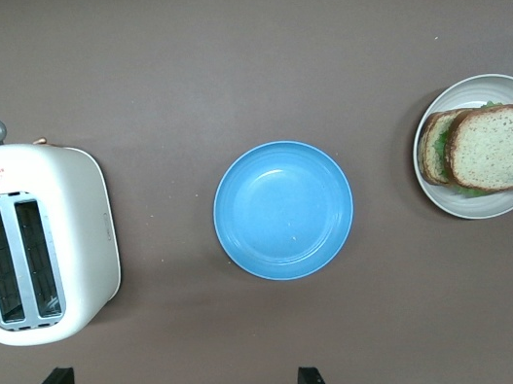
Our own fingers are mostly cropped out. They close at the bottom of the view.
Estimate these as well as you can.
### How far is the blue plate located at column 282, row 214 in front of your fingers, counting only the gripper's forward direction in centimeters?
39.6 centimetres

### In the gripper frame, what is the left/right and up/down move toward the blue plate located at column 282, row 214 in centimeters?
11.4 centimetres right, 5.4 centimetres up

